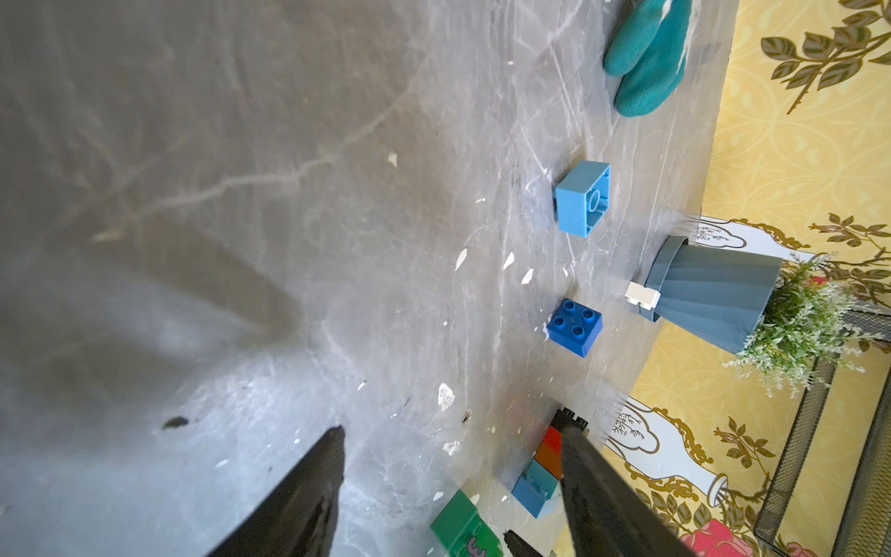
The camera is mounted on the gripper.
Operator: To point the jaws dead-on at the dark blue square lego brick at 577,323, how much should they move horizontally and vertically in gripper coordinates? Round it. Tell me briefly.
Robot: Move the gripper 0.10 m right and 0.06 m down.
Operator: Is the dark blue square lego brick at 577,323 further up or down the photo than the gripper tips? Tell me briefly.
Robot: The dark blue square lego brick at 577,323 is further up in the photo.
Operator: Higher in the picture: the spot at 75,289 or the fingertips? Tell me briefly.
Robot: The spot at 75,289 is higher in the picture.
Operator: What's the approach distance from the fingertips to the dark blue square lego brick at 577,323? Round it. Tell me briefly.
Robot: I'd say 0.14 m.
